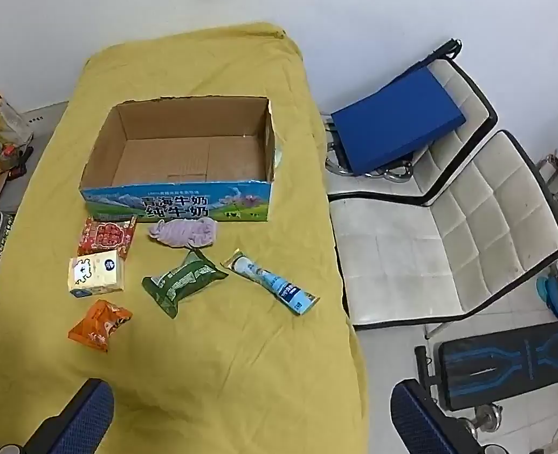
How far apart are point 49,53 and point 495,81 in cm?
171.5

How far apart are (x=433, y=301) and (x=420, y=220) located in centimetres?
28.7

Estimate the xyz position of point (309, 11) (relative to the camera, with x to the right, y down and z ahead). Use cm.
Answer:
(11.1, -71.6, 93.0)

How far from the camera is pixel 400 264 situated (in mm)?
959

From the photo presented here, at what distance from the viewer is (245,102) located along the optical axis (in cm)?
67.3

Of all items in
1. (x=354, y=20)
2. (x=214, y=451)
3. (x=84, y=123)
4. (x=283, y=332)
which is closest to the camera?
(x=214, y=451)

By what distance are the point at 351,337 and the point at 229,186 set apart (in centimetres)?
32.2

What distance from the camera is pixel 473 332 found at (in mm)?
1275

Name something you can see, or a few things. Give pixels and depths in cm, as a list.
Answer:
- orange packet (98,325): 42.9 cm
- green packet (181,281): 48.6 cm
- yellow-covered table (200,383): 43.2 cm
- light blue tube (273,281): 52.0 cm
- open cardboard milk box (178,203): 54.9 cm
- red packet (107,236): 54.5 cm

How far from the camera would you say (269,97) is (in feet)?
2.725

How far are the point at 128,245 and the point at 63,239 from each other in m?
0.156

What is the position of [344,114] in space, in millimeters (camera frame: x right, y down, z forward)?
(249, -430, 1200)

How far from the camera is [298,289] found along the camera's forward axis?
512 millimetres

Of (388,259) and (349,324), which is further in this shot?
(388,259)

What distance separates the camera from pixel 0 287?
0.480m

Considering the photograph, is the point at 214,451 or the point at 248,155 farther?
the point at 248,155

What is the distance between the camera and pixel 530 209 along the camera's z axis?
67.4 centimetres

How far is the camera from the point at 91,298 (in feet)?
1.609
